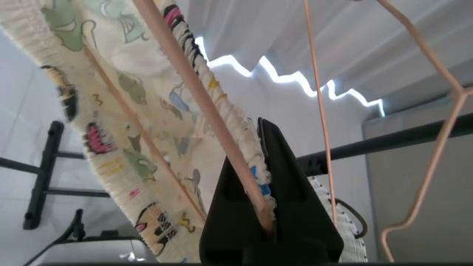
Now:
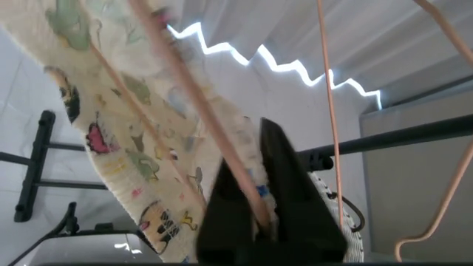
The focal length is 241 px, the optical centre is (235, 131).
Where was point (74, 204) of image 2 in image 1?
[80, 211]
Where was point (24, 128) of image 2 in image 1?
[34, 138]
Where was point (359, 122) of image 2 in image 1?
[362, 129]
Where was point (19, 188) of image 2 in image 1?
[28, 197]
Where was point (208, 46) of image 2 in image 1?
[210, 59]
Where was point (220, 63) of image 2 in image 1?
[222, 75]
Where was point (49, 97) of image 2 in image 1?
[59, 108]
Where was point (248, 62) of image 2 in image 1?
[251, 73]
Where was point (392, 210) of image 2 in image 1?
[397, 219]
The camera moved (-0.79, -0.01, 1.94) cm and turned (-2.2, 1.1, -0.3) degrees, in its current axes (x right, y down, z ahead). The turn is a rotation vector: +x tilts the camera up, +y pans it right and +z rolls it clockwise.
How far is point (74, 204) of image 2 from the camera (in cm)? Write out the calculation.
Same point in image 1: (80, 211)
Lens distortion: small
Corrected for the turn = (80, 211) rotated by (2.2, -1.1, 0.3) degrees = (75, 201)
Disparity in y = 201 - 204 = -3 px, too small to triangulate
Depth by eye ≈ 88.2 cm
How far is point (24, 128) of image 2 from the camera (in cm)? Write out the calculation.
Same point in image 1: (34, 138)
Lens distortion: small
Corrected for the turn = (34, 138) rotated by (2.2, -1.1, 0.3) degrees = (26, 128)
Disparity in x = 26 - 24 = 2 px, too small to triangulate
Depth by eye ≈ 88.6 cm
